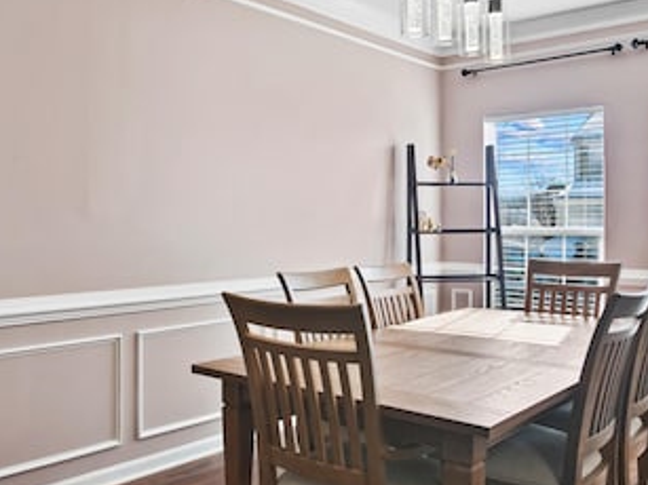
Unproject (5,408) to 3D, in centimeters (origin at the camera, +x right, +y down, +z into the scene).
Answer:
(-130, 68, 280)

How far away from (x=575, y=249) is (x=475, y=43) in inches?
113

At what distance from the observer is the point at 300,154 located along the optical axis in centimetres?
434

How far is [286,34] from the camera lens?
4.20 meters

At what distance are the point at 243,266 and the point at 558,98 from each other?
2712 mm

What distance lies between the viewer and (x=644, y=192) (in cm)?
491

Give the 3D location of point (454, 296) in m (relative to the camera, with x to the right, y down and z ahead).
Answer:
(0.97, 0.40, 5.64)

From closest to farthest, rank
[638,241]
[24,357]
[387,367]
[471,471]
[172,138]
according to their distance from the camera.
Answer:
[471,471] → [387,367] → [24,357] → [172,138] → [638,241]

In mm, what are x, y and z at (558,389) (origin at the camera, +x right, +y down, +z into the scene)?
(669, 422, 2205)

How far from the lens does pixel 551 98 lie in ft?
17.2

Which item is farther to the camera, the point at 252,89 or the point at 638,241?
the point at 638,241

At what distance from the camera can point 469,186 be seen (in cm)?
568

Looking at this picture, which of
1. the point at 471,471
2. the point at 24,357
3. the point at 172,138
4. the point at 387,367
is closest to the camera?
the point at 471,471

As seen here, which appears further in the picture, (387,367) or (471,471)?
(387,367)

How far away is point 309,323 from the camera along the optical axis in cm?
189

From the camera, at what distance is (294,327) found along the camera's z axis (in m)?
1.91

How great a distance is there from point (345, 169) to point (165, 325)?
1792 millimetres

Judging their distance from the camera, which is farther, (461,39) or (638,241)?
(638,241)

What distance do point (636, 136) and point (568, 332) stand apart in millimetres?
2308

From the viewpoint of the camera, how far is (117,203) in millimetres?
3207

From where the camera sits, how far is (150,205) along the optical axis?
11.1 ft

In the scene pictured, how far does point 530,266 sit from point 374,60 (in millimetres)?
1938

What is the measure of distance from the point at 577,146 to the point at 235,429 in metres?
3.70
